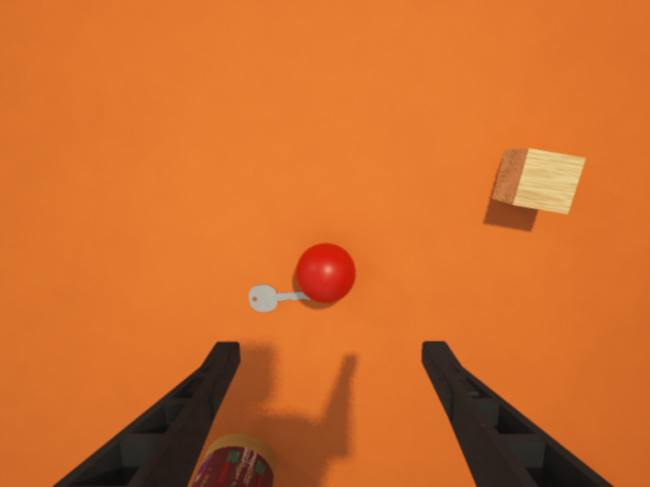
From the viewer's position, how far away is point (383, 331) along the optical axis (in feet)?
0.981

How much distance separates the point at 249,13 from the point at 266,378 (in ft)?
0.897

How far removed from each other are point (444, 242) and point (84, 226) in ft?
0.901

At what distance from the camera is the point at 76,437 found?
13.22 inches

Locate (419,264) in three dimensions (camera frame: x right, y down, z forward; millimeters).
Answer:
(72, 16, 285)

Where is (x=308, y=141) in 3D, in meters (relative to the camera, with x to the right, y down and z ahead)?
(-0.012, -0.073, 0.268)

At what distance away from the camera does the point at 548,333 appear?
0.293 meters

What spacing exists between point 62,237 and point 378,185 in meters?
0.247

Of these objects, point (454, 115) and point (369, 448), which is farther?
point (369, 448)

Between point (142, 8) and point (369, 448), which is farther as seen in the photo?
point (369, 448)

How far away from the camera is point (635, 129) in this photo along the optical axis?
0.842 feet

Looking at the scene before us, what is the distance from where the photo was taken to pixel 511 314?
0.291 metres

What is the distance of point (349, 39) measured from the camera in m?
0.252

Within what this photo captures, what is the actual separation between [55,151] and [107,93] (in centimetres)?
6.0

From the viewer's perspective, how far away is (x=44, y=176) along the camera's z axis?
283 millimetres

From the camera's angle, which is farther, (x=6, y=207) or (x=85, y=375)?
(x=85, y=375)

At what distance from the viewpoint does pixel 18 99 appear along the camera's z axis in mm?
271
